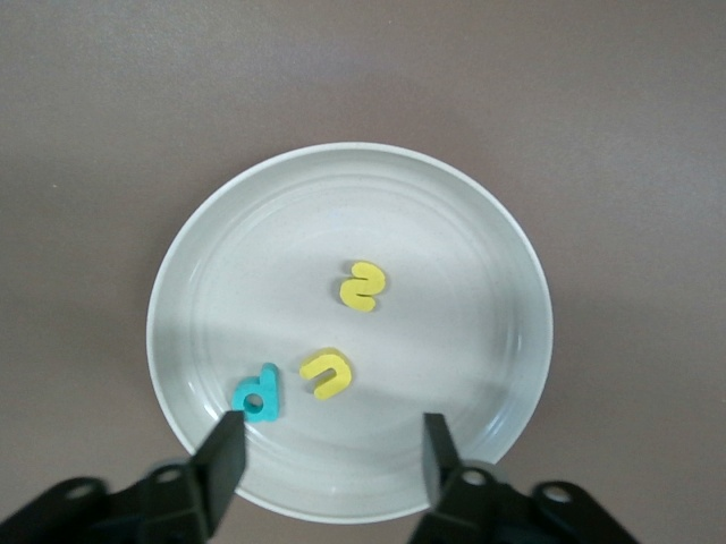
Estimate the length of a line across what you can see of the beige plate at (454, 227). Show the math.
True span ≈ 19.6 cm
Edges: (180, 441), (515, 221)
Span in pixels = √((515 − 180)² + (441 − 221)²) = 401 px
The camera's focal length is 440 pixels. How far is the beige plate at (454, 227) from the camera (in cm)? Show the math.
Distance = focal length × true span / span in pixels = 440 × 19.6 / 401 = 21.5 cm
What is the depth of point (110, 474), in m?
0.250
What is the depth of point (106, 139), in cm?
21.1
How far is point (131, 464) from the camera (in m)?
0.250
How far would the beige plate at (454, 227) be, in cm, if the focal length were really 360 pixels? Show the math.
Distance = focal length × true span / span in pixels = 360 × 19.6 / 401 = 17.6 cm
